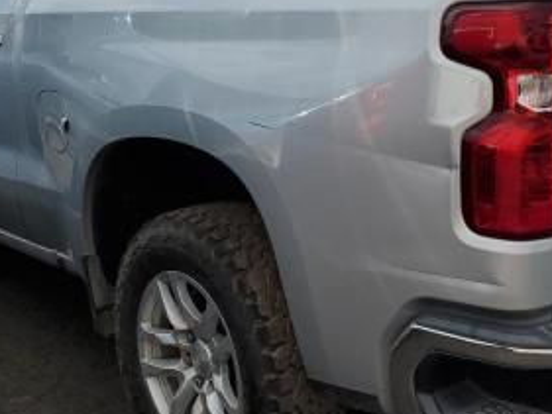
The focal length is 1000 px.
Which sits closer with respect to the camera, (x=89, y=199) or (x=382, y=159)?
(x=382, y=159)

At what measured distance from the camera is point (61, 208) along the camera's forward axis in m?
3.28

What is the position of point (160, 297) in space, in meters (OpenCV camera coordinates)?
(-0.32, 0.25, 2.83)

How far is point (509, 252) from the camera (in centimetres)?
193

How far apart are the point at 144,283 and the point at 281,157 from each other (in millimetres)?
753

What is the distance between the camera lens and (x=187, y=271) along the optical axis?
263 centimetres

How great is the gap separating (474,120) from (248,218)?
82cm

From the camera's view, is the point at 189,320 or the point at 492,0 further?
the point at 189,320

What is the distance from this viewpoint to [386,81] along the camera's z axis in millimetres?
2018

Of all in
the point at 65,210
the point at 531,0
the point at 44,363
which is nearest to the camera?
the point at 531,0

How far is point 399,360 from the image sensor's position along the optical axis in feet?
6.95

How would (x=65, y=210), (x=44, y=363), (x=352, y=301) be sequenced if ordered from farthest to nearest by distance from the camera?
(x=44, y=363) > (x=65, y=210) > (x=352, y=301)

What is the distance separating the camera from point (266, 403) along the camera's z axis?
2.44 m

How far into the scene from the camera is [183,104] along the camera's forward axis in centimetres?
257

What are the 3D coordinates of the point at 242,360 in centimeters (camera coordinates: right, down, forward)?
(-8, 37, 248)

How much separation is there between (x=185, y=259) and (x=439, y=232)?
833mm

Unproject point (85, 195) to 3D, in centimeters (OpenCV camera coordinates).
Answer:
(-58, -4, 312)

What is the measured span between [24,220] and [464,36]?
2.11 m

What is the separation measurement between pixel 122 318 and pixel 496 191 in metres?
1.38

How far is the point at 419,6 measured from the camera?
1963 mm

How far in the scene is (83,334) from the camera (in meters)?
4.18

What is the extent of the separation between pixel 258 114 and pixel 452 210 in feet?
1.91
